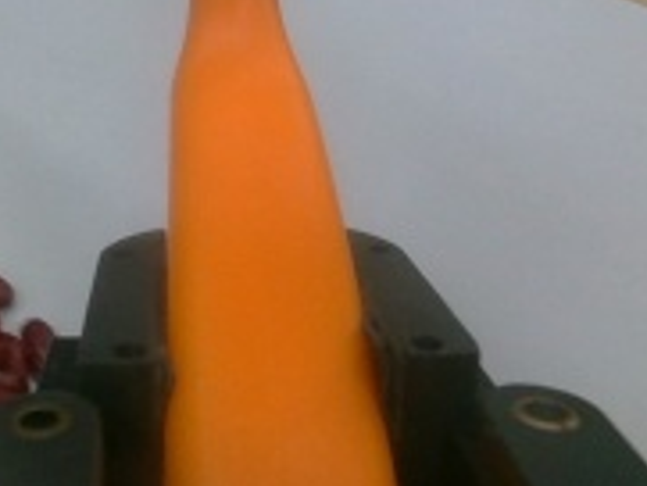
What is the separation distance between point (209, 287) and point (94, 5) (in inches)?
9.15

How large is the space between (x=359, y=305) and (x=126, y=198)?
0.135m

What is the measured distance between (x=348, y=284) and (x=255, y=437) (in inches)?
0.90

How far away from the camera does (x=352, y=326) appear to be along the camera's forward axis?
8.5 cm

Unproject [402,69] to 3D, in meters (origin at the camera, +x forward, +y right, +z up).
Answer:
(0.279, 0.026, 0.060)

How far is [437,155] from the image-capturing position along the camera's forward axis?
0.246 metres

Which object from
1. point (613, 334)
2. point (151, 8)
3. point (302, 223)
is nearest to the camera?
point (302, 223)

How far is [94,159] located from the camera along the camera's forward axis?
21.9 cm

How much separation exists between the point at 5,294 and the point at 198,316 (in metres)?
0.110

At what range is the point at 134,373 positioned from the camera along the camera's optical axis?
75 mm

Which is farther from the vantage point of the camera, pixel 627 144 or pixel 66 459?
pixel 627 144

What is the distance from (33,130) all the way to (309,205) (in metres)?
0.160

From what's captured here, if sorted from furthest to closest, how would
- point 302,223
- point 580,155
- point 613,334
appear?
point 580,155 > point 613,334 > point 302,223

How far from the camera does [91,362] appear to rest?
0.074 m

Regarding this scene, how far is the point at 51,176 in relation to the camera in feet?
0.692

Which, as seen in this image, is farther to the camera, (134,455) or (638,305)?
(638,305)

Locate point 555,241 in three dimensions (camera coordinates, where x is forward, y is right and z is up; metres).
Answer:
(0.225, 0.061, 0.000)

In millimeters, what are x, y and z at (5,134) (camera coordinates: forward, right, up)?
(222, -96, 33)

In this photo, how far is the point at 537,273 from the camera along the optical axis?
0.214m

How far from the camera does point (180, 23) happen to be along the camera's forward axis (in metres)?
0.283

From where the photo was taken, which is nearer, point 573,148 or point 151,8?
point 573,148

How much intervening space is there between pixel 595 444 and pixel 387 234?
148mm

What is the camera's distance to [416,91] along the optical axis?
271 mm
